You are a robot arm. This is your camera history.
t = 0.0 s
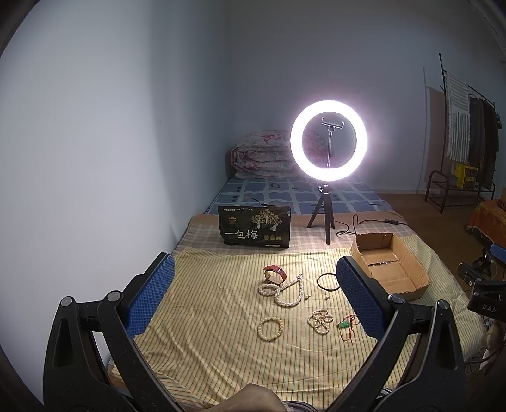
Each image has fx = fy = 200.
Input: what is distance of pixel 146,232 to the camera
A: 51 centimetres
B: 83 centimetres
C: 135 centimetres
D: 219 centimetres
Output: A
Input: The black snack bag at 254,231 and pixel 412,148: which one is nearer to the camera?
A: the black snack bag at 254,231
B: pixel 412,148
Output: A
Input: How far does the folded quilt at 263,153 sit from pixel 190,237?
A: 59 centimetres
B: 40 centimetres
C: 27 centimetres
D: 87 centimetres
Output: D
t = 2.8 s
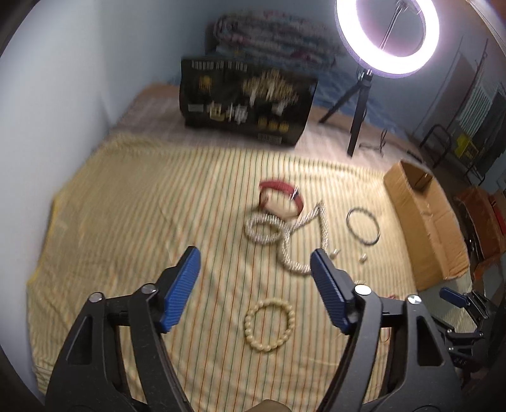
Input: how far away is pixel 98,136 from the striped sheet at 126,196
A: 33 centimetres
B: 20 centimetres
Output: B
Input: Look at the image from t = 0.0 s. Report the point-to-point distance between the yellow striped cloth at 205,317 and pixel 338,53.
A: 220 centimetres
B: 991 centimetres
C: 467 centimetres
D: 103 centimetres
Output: A
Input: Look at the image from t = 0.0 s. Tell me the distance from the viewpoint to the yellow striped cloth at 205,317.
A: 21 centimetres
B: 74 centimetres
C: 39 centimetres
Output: C
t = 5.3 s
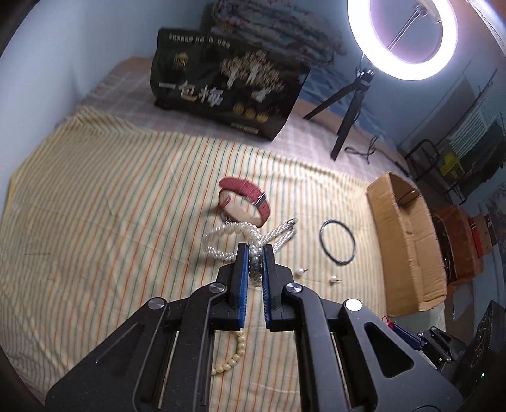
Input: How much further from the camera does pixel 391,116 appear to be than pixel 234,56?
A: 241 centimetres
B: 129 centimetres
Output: B
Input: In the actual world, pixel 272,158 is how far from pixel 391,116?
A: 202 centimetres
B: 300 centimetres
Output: A
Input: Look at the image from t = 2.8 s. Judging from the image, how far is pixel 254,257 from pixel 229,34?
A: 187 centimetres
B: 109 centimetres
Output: B
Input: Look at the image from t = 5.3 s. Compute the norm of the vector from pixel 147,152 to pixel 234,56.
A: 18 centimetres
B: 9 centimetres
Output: A
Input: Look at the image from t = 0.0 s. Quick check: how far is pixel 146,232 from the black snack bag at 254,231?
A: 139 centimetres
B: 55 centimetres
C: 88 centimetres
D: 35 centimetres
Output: D
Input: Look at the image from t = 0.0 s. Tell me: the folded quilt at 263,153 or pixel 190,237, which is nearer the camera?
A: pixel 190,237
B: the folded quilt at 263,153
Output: A
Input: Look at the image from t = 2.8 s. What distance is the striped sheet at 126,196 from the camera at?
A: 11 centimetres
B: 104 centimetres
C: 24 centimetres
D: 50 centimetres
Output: C
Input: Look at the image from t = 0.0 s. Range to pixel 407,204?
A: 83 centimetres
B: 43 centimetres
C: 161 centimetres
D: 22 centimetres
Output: C
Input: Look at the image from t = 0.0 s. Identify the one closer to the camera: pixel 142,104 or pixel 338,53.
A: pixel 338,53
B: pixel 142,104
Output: B
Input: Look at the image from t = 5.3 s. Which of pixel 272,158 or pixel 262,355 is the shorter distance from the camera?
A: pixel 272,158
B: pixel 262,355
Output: B
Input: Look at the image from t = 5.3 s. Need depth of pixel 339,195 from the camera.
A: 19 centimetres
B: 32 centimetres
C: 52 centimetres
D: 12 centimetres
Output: B
